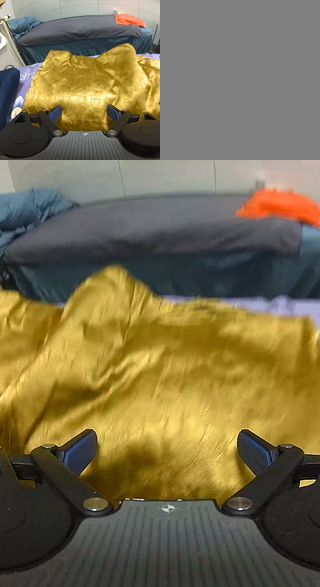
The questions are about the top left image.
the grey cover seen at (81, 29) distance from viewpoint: 68.8 cm
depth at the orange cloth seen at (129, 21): 59.1 cm
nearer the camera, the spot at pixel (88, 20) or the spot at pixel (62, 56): The spot at pixel (62, 56)
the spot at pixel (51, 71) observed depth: 21.6 cm
